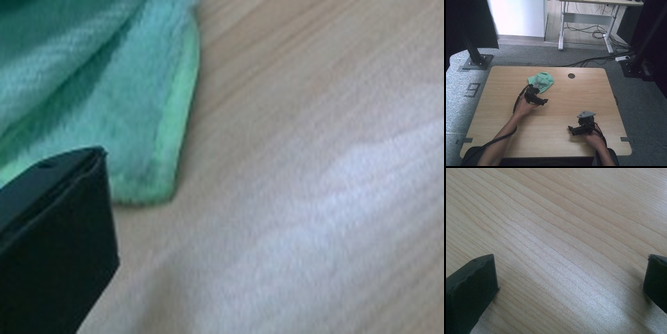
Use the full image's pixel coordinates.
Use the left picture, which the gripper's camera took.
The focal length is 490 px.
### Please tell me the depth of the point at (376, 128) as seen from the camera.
13.9 centimetres.

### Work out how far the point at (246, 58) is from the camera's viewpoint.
15.6 centimetres.

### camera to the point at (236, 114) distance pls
14.6 centimetres.

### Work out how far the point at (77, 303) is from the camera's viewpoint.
8.5 centimetres.

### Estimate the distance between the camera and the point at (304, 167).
13.6 centimetres.

